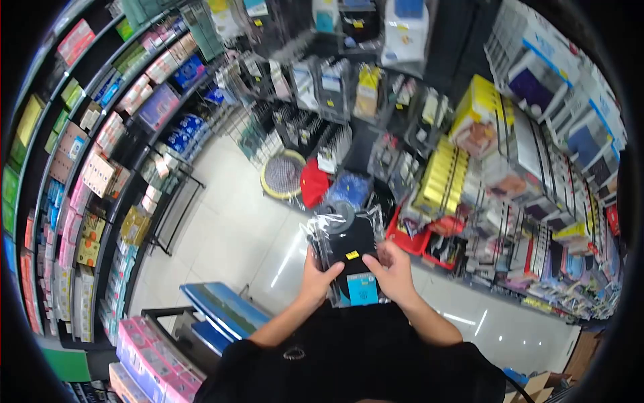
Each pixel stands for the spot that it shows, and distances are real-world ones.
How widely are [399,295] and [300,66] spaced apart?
0.723 metres

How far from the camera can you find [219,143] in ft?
6.594

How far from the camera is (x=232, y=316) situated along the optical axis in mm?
898

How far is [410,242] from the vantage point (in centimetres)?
125.7

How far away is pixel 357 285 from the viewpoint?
37.5 centimetres

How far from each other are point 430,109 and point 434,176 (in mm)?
227

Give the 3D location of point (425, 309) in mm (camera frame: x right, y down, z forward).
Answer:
(204, 214, 316)

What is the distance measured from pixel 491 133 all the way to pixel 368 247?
1.466 ft

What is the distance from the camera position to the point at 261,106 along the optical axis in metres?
1.009

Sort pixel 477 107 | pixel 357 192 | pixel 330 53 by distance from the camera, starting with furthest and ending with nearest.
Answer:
pixel 357 192 > pixel 330 53 > pixel 477 107

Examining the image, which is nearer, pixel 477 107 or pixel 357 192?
pixel 477 107

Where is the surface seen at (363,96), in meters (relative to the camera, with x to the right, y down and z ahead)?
(0.151, -0.346, 0.637)

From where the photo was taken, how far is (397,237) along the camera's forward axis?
1.293 metres

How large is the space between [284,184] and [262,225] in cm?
46.3

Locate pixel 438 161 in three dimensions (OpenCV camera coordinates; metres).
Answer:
(0.424, -0.129, 0.644)

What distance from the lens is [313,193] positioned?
1403 millimetres

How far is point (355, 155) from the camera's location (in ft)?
3.893

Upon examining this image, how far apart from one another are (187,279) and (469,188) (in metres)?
2.051

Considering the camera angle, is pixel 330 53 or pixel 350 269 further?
pixel 330 53

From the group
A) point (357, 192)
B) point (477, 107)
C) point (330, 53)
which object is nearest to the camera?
point (477, 107)

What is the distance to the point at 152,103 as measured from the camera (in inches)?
49.25

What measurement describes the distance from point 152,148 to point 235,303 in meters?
1.843
